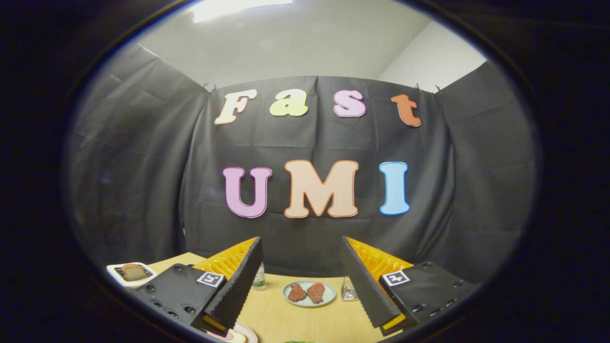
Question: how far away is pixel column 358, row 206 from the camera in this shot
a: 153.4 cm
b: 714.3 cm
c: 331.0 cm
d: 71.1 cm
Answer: d

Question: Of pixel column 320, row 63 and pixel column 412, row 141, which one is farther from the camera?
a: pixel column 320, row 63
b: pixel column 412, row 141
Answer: a

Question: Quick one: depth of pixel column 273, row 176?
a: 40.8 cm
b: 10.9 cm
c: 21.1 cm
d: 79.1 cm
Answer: d

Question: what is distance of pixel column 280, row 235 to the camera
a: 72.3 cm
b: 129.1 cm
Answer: a

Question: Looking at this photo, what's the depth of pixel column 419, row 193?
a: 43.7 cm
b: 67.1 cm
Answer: b

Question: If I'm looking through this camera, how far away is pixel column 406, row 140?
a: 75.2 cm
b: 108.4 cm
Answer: a

